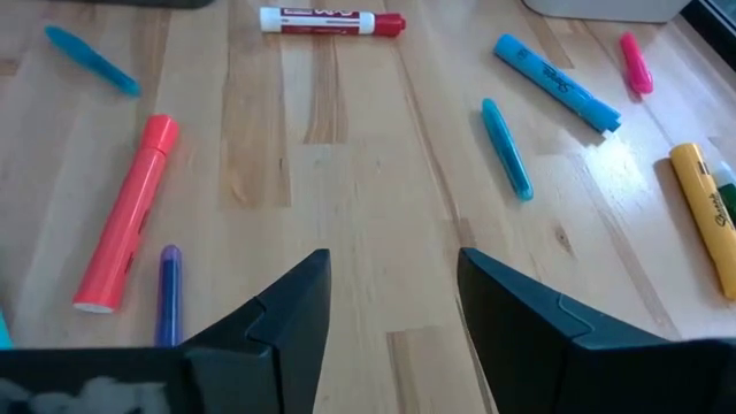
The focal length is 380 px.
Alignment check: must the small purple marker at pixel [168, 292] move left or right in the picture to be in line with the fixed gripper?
Right.
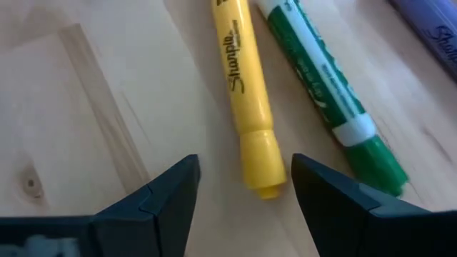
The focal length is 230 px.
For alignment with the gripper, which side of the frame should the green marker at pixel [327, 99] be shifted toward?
Left.
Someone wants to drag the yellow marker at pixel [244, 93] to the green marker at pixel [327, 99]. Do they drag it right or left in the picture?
Right.
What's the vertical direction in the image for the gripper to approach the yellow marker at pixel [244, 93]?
Up.
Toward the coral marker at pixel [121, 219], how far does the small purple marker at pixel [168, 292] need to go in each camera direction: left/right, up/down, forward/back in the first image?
Left 2.9 cm, then up 3.7 cm, then forward 0.8 cm.
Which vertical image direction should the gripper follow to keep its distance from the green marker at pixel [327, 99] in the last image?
Down.
